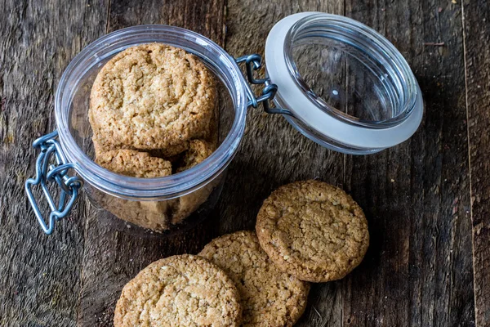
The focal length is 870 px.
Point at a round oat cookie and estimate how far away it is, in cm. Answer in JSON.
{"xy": [151, 100], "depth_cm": 46.8}
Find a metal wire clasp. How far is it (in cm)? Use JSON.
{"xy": [51, 176], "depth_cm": 46.7}
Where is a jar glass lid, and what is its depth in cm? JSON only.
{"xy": [342, 82], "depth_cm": 55.8}
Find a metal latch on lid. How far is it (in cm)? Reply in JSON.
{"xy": [267, 89], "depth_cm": 47.5}
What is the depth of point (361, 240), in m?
0.531
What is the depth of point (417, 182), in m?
0.569
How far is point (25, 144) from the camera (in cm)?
55.0
